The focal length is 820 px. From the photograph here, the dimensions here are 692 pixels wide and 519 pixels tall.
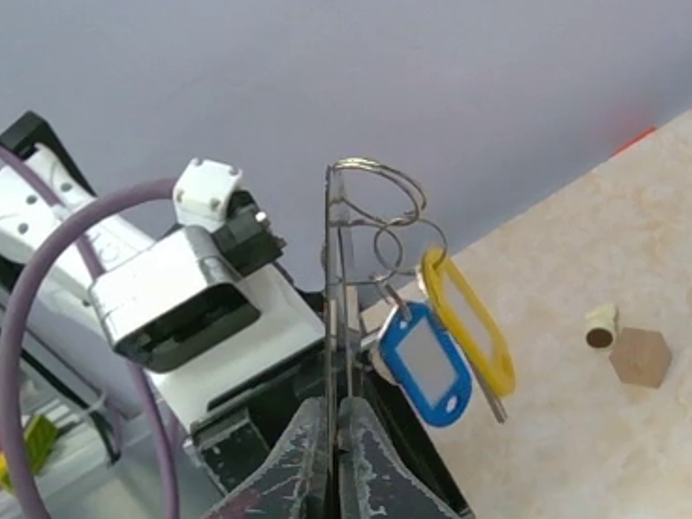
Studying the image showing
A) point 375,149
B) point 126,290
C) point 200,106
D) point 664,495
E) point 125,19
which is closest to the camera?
point 126,290

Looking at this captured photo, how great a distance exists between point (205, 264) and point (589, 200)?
58.2 centimetres

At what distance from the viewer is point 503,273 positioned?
750mm

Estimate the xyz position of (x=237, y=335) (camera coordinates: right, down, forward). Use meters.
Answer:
(-0.037, 0.026, 0.276)

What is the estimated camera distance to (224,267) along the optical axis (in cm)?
25.0

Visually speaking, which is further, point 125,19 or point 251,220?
point 125,19

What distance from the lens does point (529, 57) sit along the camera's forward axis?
2.549 feet

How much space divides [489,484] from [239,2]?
442 mm

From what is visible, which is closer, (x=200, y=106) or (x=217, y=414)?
(x=217, y=414)

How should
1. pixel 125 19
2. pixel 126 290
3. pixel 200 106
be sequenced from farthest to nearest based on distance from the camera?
pixel 200 106 > pixel 125 19 > pixel 126 290

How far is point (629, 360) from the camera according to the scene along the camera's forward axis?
0.58 m

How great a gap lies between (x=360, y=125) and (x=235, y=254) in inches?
21.31

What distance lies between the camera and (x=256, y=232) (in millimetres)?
256

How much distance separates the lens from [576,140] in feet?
2.74

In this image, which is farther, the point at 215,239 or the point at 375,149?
the point at 375,149

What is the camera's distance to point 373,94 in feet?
2.51

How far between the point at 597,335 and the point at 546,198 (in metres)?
0.27

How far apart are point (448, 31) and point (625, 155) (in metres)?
0.21

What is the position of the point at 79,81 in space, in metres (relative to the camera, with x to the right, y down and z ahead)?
(-0.226, -0.150, 0.702)

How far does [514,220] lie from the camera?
0.80 m

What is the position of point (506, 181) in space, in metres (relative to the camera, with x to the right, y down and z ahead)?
(0.166, -0.080, 0.841)

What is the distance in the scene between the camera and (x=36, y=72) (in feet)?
2.27

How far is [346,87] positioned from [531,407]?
0.33m
